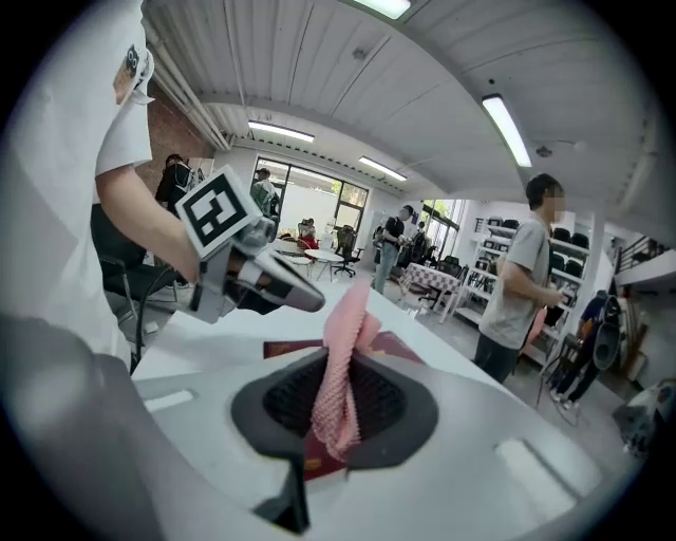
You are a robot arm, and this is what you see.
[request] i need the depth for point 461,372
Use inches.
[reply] 10.3 in
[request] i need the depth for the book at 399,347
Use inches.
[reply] 9.4 in
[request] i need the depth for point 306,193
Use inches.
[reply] 175.7 in
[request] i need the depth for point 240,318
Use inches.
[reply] 11.3 in
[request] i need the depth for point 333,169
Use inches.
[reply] 161.8 in
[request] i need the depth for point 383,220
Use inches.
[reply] 192.7 in
